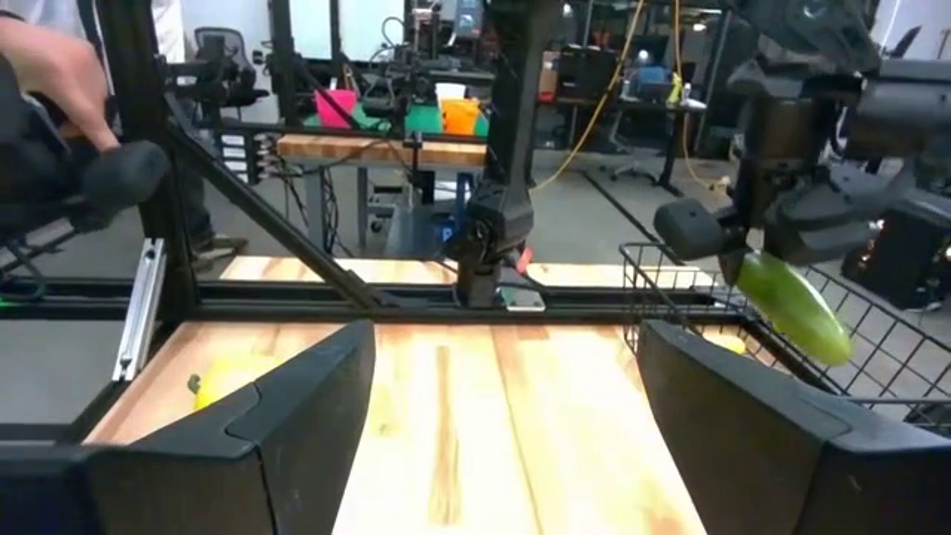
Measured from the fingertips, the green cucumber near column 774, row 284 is 383 mm away.
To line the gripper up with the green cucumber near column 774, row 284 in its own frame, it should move 245 mm right and 103 mm down.
